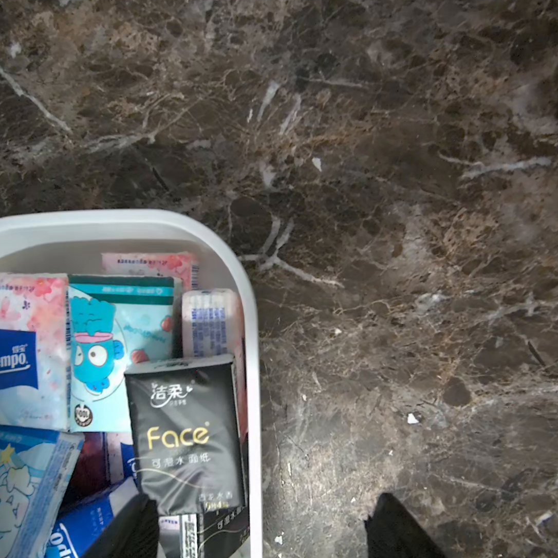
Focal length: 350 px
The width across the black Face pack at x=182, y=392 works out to 5 centimeters.
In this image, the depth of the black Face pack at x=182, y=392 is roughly 15 centimeters.
